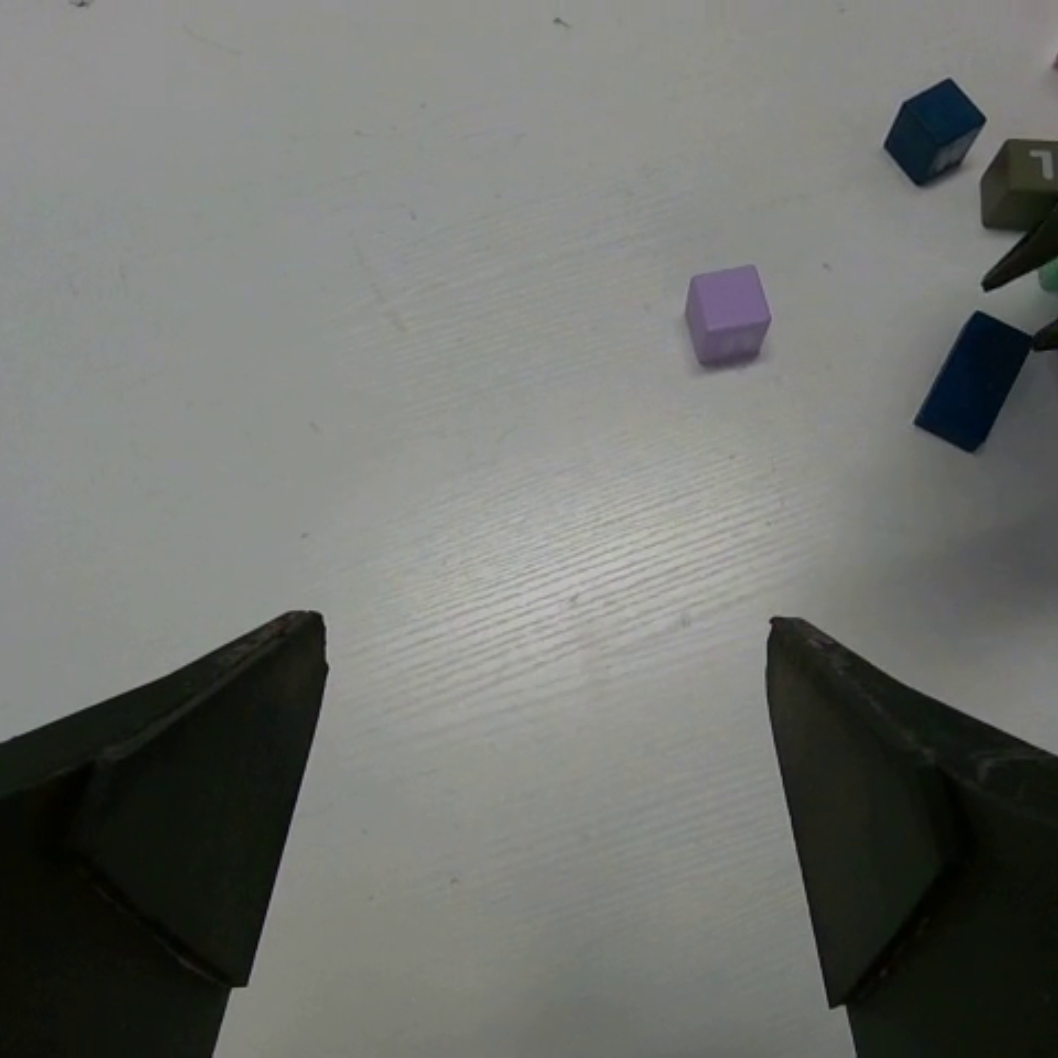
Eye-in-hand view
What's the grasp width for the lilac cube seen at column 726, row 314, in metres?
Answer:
0.03 metres.
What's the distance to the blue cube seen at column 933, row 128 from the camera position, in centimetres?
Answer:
40 centimetres.
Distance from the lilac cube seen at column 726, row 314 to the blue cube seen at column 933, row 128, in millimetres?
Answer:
142 millimetres.
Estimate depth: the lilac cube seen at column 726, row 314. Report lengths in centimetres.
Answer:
38 centimetres.
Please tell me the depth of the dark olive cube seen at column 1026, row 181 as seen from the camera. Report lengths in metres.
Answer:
0.40 metres.
